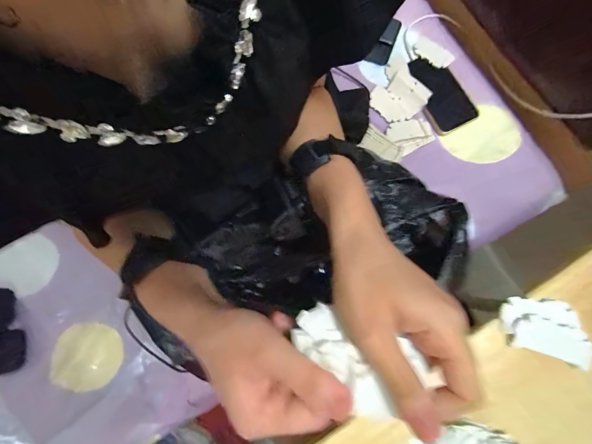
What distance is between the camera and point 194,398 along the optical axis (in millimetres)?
438

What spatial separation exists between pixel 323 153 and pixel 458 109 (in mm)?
378

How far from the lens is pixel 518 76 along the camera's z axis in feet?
1.483

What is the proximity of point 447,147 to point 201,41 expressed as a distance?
0.445m

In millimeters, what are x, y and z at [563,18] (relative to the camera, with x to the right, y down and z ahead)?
(333, -253, 344)

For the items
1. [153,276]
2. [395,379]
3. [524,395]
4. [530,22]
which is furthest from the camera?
[530,22]

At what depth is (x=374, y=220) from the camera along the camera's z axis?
191 millimetres

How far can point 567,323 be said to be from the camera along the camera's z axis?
26.1 centimetres

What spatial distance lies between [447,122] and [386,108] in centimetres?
10.6

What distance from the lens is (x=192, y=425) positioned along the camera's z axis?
2.095 feet

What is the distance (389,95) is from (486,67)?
18.2 centimetres

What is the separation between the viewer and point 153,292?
0.215 metres

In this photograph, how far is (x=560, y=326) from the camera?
258 millimetres

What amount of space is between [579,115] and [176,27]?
53.3 centimetres

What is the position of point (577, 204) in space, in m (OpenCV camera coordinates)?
(0.408, -0.026, 0.403)

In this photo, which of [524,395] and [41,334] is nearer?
[524,395]

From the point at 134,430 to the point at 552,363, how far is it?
524 millimetres

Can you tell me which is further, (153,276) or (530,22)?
(530,22)

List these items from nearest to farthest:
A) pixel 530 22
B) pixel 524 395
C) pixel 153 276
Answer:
pixel 153 276, pixel 524 395, pixel 530 22

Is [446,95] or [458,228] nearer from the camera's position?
[458,228]

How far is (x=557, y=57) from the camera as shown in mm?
380

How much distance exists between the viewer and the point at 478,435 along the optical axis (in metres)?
0.236

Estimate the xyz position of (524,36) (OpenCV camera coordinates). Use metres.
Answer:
(0.336, -0.274, 0.407)
